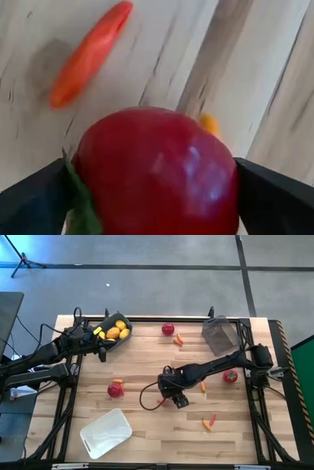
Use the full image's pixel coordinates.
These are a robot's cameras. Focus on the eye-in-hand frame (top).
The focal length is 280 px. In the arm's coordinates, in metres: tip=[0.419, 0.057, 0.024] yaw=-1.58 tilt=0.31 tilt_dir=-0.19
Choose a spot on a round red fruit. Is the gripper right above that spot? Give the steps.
Round red fruit: at (149, 191)
Where the gripper would land: (155, 168)
Offset right in the picture ≈ -0.007 m
Offset up in the picture ≈ 0.000 m
Picture right, in the arm's axes = (cos(yaw), sin(yaw)) = (cos(-1.58), sin(-1.58)) = (-0.009, -1.000)
Picture up, in the arm's axes = (-sin(yaw), cos(yaw)) = (1.000, -0.009)
Move = offset right × picture right + offset up × picture up = -0.007 × (-0.009, -1.000) + 0.000 × (1.000, -0.009) = (0.000, 0.007) m
Target = tip + move = (0.419, 0.057) + (0.000, 0.007) = (0.419, 0.064) m
Distance to move = √(0.000² + 0.007²) = 0.007 m
Lined up (within 0.02 m)? 0.007 < 0.02, so yes
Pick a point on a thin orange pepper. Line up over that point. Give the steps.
Thin orange pepper: at (90, 52)
Where the gripper would land: (155, 168)
Offset right in the picture ≈ -0.027 m
Offset up in the picture ≈ 0.049 m
Picture right, in the arm's axes = (cos(yaw), sin(yaw)) = (cos(-1.58), sin(-1.58)) = (-0.009, -1.000)
Picture up, in the arm's axes = (-sin(yaw), cos(yaw)) = (1.000, -0.009)
Move = offset right × picture right + offset up × picture up = -0.027 × (-0.009, -1.000) + 0.049 × (1.000, -0.009) = (0.049, 0.027) m
Target = tip + move = (0.419, 0.057) + (0.049, 0.027) = (0.468, 0.084) m
Distance to move = √(0.049² + 0.027²) = 0.056 m
Lined up to begin with (within 0.02 m)? 0.056 ≥ 0.02, so no
